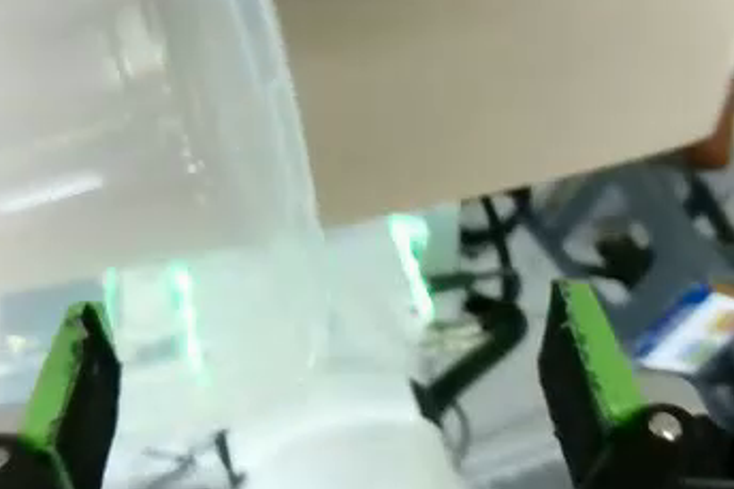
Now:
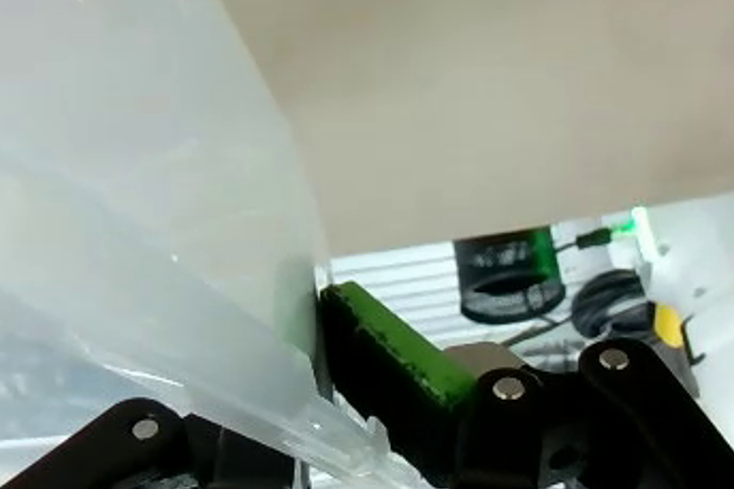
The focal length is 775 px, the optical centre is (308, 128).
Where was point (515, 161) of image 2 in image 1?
out of view
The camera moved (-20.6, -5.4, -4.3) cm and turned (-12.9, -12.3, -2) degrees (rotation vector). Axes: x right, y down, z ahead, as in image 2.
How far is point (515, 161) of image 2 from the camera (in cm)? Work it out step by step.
In image 1: out of view, so can't triangulate
Estimated depth ≈ 33.9 cm
